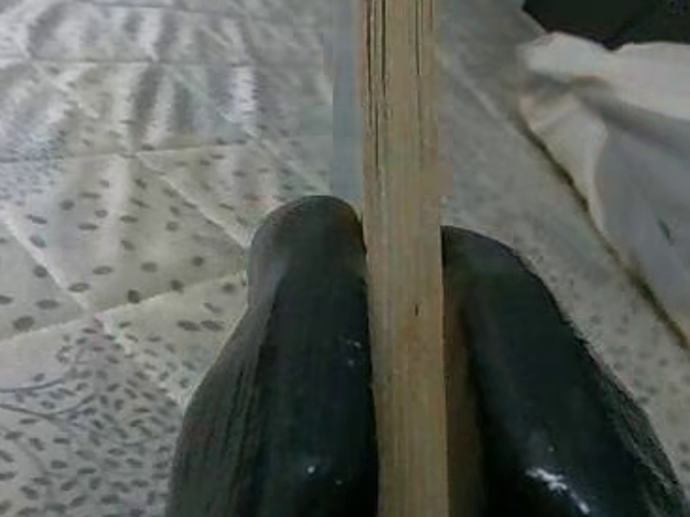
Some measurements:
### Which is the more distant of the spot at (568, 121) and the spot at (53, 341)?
the spot at (568, 121)

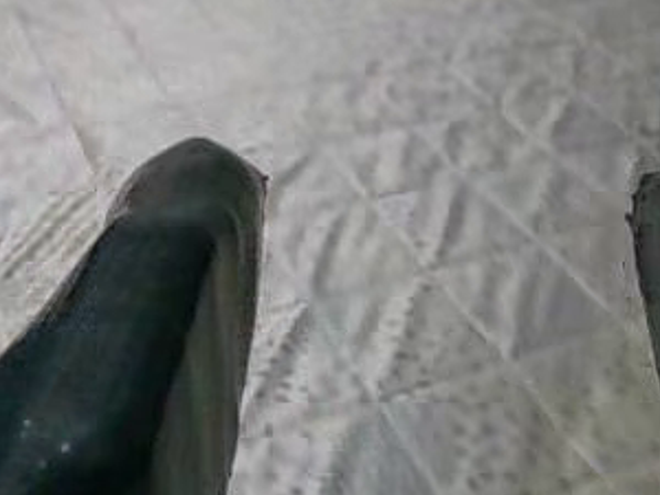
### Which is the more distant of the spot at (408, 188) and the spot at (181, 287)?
the spot at (408, 188)

